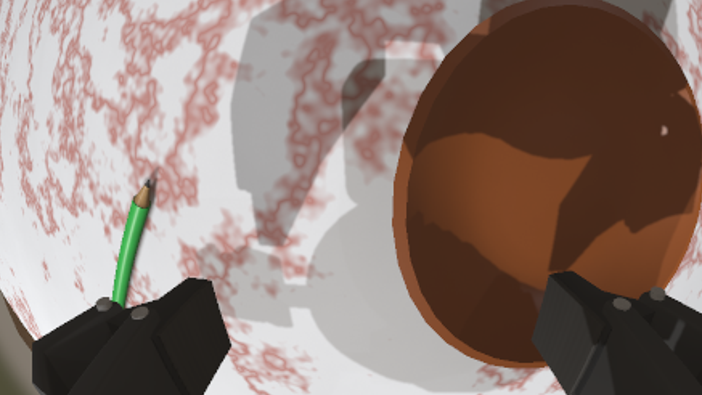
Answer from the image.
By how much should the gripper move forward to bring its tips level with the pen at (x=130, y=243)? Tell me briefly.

Roughly 21 millimeters.

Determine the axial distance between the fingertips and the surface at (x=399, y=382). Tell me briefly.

23 millimeters from the fingertips.

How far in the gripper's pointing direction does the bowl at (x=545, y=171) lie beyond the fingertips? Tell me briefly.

The bowl at (x=545, y=171) is 15 millimeters ahead.

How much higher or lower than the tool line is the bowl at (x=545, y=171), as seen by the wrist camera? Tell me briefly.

You need 39 millimeters up.

